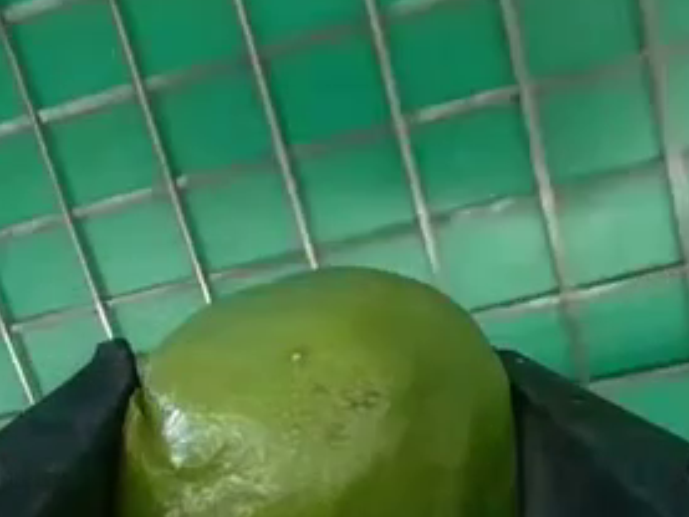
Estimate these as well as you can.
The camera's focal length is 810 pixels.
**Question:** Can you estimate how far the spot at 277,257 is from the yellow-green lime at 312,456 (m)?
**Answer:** 0.133 m

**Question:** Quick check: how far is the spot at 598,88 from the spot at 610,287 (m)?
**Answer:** 0.049 m

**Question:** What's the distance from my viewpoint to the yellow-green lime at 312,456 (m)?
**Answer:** 0.079 m

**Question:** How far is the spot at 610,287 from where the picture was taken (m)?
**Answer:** 0.210 m

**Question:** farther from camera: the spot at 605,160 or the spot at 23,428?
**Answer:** the spot at 605,160

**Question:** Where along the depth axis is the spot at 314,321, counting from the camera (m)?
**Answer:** 0.087 m

